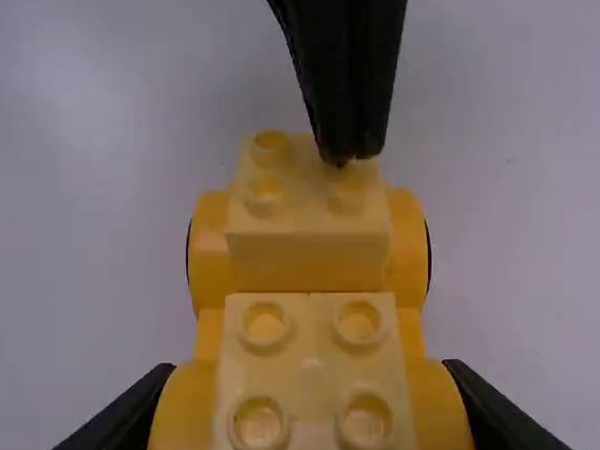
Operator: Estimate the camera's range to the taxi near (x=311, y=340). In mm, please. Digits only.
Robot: 72
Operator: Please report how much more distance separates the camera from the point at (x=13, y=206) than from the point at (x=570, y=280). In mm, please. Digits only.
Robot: 25
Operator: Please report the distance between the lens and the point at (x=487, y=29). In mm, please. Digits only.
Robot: 216
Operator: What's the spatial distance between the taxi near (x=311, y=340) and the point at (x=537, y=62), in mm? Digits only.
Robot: 193
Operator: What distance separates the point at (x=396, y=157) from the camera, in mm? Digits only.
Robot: 157
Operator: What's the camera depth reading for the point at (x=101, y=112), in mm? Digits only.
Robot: 179
